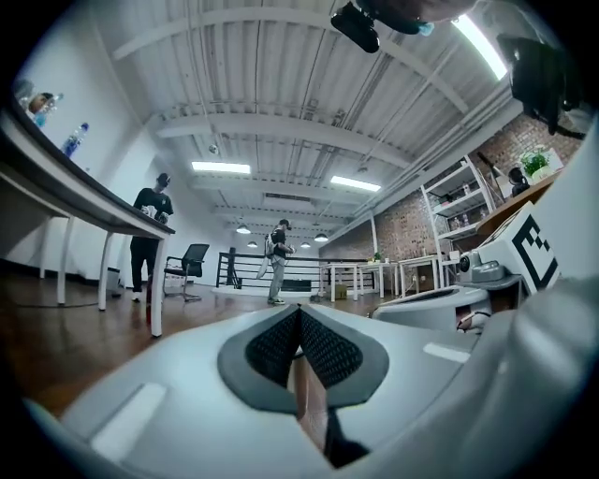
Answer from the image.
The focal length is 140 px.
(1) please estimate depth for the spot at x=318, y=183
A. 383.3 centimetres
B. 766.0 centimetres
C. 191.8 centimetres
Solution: A.
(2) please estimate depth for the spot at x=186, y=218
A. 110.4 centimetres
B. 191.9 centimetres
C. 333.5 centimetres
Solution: C.
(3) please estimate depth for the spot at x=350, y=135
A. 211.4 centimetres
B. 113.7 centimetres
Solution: A.
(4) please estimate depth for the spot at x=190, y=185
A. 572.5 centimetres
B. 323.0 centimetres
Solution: B.
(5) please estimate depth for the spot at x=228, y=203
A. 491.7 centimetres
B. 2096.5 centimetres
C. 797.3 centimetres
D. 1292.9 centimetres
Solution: A.
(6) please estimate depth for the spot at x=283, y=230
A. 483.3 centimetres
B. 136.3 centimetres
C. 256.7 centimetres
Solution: C.
